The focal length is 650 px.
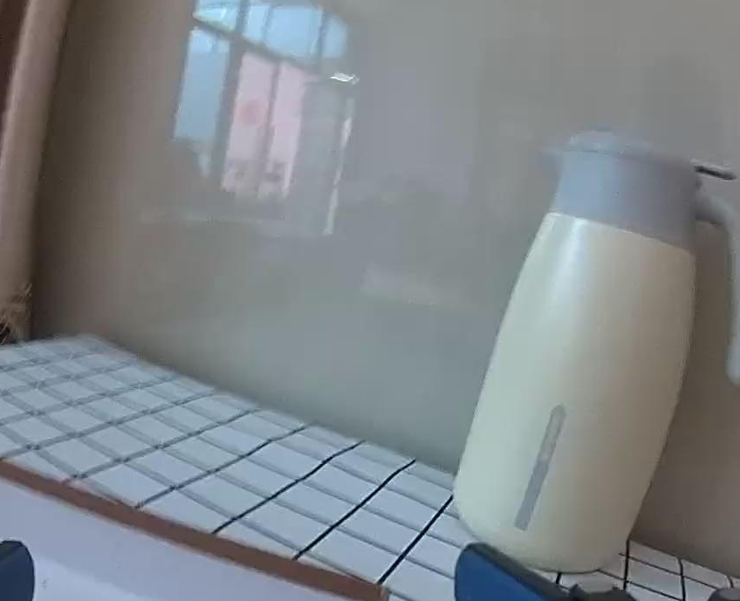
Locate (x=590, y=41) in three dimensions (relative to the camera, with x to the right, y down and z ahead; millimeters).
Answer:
(186, -214, 485)

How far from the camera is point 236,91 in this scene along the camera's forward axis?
0.610 metres

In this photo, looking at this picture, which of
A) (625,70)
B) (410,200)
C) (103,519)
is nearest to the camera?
(103,519)

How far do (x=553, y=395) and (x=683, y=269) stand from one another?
118mm

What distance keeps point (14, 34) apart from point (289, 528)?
0.603 meters

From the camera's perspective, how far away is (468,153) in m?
0.528

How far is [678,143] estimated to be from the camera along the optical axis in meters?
0.462

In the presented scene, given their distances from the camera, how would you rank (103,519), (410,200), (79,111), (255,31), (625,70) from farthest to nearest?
(79,111) → (255,31) → (410,200) → (625,70) → (103,519)

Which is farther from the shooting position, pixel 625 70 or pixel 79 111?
pixel 79 111

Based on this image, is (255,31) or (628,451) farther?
(255,31)

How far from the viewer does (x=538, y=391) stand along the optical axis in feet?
1.283

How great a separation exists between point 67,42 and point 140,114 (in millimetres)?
174

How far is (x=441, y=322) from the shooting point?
0.540 m

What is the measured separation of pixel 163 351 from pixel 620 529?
1.551 feet

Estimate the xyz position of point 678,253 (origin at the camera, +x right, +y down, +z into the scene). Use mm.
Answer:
(195, -35, 378)

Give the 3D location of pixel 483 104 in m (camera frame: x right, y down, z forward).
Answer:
(0.097, -0.164, 0.522)

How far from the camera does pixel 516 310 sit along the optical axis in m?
0.422

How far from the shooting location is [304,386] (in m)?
0.589

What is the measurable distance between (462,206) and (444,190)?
0.065 ft

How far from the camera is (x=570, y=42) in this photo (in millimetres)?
491

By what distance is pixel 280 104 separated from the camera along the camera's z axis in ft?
1.946

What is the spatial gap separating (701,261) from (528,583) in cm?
43.1

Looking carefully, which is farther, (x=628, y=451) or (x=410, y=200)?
(x=410, y=200)
